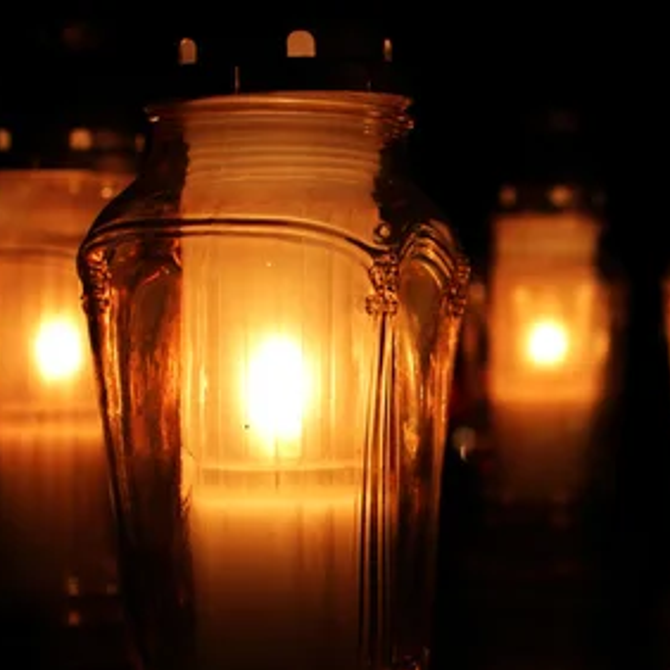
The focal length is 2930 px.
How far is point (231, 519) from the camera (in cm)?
85.2
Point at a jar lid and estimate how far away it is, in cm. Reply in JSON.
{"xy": [283, 58], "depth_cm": 83.5}
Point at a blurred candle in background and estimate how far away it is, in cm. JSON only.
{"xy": [29, 374], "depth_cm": 105.7}
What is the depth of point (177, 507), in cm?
86.5
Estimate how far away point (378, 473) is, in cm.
86.2
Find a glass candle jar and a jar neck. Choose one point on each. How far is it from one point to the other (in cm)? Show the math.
Glass candle jar: at (279, 393), depth ≈ 85.1 cm
Jar neck: at (279, 143), depth ≈ 84.9 cm
Difference across the image ≈ 7.2 cm
Depth difference = 85.1 - 84.9 = 0.2 cm
Straight-line distance = √(difference across the image² + depth difference²) = √(7.2² + 0.2²) = 7.2 cm
